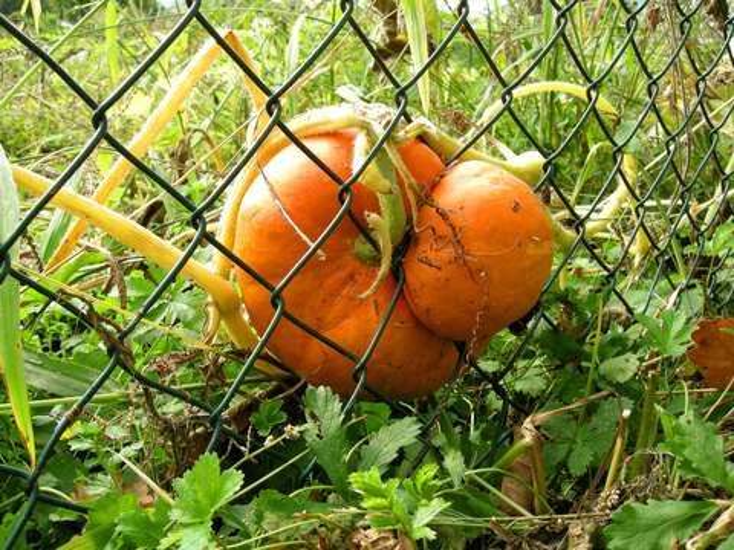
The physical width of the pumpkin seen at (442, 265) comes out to one hundred forty-seven millimetres.
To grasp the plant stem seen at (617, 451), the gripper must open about five millimetres.
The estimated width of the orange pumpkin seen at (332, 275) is one hundred twenty-five millimetres.
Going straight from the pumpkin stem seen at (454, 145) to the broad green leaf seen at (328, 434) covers one hundred seventy-five millimetres.
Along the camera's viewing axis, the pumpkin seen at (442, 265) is six hundred fifty-eight millimetres out.
